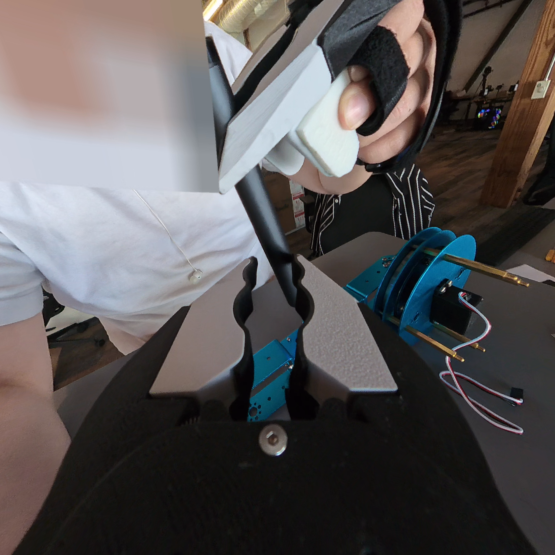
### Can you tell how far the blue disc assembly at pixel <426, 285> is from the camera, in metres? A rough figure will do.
Approximately 0.20 metres

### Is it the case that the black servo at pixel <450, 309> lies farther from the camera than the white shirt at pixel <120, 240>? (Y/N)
N

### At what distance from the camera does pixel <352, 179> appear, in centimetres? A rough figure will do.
Approximately 30 centimetres

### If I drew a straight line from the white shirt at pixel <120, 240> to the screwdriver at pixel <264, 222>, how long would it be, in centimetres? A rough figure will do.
Approximately 24 centimetres

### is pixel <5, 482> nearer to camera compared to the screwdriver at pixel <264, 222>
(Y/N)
N

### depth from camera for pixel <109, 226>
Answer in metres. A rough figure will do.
Approximately 0.27 metres

